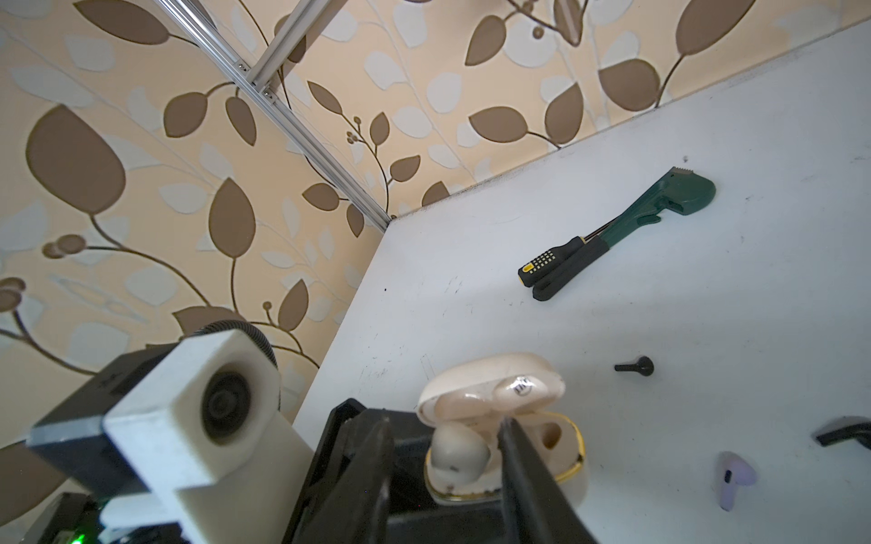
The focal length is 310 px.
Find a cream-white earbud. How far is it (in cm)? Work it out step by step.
Position in the image: (461, 452)
Opposite edges: (432, 438), (483, 469)
Span in the image = √((483 − 432)² + (469 − 438)²) = 60 px
Real span ≈ 1.9 cm
Depth = focal length × real span / span in the image = 310 × 1.9 / 60 = 9.8 cm
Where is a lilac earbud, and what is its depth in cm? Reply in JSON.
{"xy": [739, 474], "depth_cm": 20.7}
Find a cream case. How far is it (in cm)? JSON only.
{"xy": [509, 384], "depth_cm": 10.7}
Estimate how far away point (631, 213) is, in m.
0.372
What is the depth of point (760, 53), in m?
0.425
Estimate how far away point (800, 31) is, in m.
0.398
